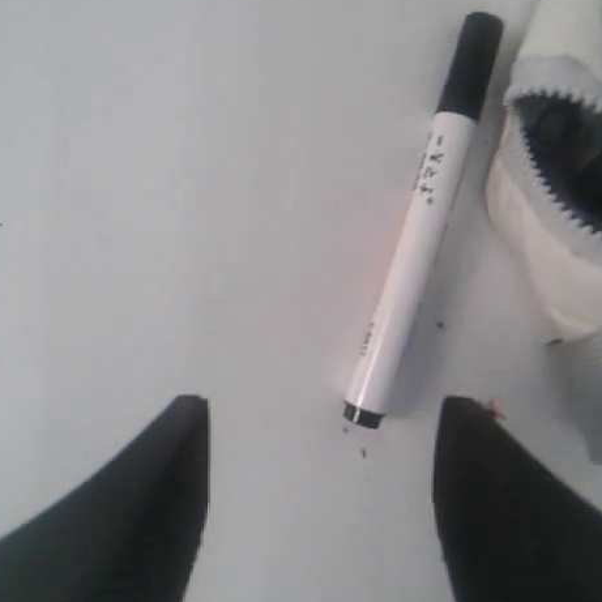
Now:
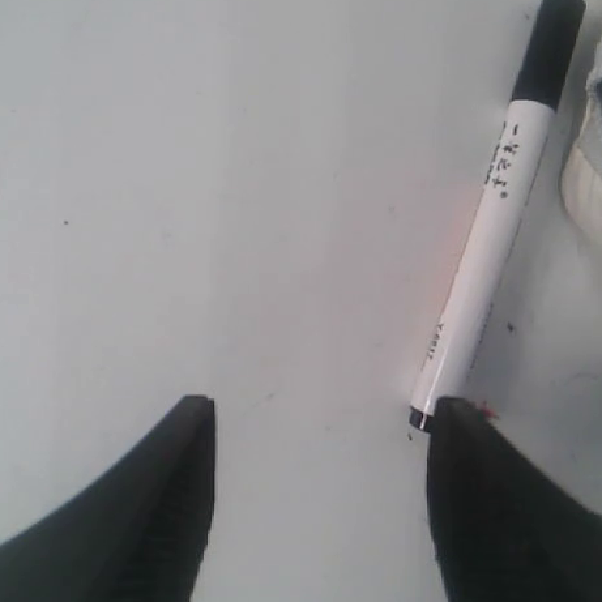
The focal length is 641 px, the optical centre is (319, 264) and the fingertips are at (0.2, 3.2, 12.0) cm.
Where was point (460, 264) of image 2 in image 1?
[390, 266]
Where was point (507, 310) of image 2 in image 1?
[435, 309]
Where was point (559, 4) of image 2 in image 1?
[480, 24]
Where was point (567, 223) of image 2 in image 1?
[489, 227]
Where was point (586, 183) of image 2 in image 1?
[506, 191]
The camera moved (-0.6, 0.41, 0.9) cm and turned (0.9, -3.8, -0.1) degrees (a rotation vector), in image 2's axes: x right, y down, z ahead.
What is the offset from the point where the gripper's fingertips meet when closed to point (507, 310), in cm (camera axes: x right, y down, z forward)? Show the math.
In image 1: (435, 309)
Lens distortion: small
Corrected for the turn = (435, 309) rotated by (-0.9, 3.8, 0.1) degrees = (480, 320)
Shift in x = 480 - 507 = -27 px
Pixels from centre = 480 - 319 = 161 px
Depth = (focal length · move right - pixels from centre · move ahead) / shift = (641 · (-0.6) - 161 · 0.9) / (-27) = (-384.6 - 144.9) / (-27) = -529.5 / (-27) = 19.6 cm
Right of the camera = (x - centre x) · depth / focal length = (507 - 319) · 19.6 / 641 = 5.7 cm
Down from the camera = (y - centre y) · depth / focal length = (310 - 264) · 19.6 / 641 = 1.4 cm
Offset = (right, down, depth) - fingertips = (5.7, 1.4, 19.6) - (0.2, 3.2, 12.0) = (5.5, -1.8, 7.6) cm
Is that point where the fingertips would close? no
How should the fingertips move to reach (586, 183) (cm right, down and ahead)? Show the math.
In image 1: (506, 191)
Lens distortion: small
Corrected for the turn = (506, 191) rotated by (-0.9, 3.8, 0.1) degrees = (553, 200)
Shift in x = 553 - 586 = -33 px
Pixels from centre = 553 - 319 = 234 px
Depth = (focal length · move right - pixels from centre · move ahead) / shift = (641 · (-0.6) - 234 · 0.9) / (-33) = (-384.6 - 210.6) / (-33) = -595.2 / (-33) = 18.0 cm
Right of the camera = (x - centre x) · depth / focal length = (586 - 319) · 18.0 / 641 = 7.5 cm
Down from the camera = (y - centre y) · depth / focal length = (183 - 264) · 18.0 / 641 = -2.3 cm
Offset = (right, down, depth) - fingertips = (7.5, -2.3, 18.0) - (0.2, 3.2, 12.0) = (7.3, -5.5, 6.0) cm
Is that point where the fingertips would close? no
